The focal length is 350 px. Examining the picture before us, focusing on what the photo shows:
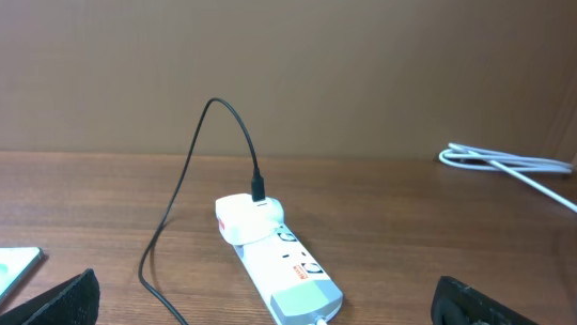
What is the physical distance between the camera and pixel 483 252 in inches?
16.51

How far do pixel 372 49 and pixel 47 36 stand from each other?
1.766 feet

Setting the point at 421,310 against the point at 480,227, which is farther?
the point at 480,227

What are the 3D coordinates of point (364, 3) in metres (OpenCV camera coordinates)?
(0.118, -0.248, 0.549)

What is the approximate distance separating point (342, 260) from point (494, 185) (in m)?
0.339

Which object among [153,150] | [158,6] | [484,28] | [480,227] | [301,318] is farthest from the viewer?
[153,150]

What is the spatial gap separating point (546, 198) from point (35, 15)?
0.854m

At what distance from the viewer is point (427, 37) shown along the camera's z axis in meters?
0.576

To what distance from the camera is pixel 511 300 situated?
350mm

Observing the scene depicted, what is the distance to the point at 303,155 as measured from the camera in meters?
0.655

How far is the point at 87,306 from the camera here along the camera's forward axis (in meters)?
0.085

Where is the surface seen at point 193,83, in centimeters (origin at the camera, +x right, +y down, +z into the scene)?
(-16.4, -13.6, 59.1)

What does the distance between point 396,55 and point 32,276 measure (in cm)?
58.7

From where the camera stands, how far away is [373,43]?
1.887 feet

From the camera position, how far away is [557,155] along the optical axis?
0.674 metres

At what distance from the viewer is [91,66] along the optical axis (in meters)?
0.570

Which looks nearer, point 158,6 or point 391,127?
point 158,6
